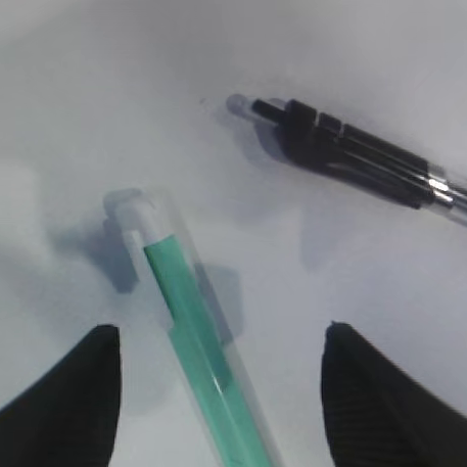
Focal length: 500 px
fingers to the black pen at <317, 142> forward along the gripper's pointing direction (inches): 1.4
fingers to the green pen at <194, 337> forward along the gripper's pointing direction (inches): 0.8
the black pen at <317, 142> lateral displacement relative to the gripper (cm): right: 2.6
